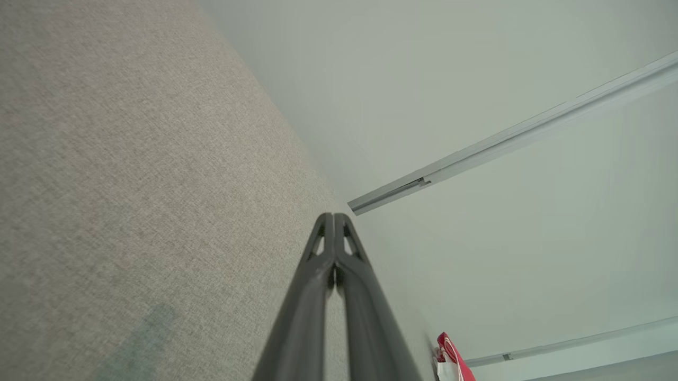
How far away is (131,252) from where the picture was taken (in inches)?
5.52

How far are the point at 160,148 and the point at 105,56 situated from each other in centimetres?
7.5

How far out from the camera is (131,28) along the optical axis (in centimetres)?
20.8

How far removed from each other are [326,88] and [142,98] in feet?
1.530

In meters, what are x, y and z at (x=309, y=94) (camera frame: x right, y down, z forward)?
(-0.065, -0.210, 0.623)

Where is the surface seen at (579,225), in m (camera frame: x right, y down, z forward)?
(0.682, 0.119, 0.709)

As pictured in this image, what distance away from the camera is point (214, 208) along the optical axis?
19.9cm

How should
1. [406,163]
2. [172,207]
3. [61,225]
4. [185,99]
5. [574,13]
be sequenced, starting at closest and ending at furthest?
[61,225] < [172,207] < [185,99] < [574,13] < [406,163]

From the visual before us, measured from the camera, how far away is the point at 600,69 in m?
0.479

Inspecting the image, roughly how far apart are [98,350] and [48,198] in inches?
2.97

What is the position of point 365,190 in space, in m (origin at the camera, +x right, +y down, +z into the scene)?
(0.083, 0.022, 0.755)

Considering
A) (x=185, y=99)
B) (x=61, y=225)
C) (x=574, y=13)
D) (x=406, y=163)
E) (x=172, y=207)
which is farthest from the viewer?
(x=406, y=163)

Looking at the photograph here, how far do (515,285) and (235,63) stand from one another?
1.029 m

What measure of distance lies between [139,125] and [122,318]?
4.77 inches

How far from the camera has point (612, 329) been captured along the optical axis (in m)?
0.904

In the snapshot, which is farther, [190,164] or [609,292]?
[609,292]

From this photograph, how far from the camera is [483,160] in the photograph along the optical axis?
0.654 meters

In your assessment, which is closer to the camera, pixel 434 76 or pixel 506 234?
pixel 434 76

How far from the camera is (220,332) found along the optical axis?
16.2 cm

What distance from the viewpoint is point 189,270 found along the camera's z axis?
6.44 inches

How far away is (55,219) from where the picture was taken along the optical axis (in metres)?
0.118

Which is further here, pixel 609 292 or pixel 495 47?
pixel 609 292
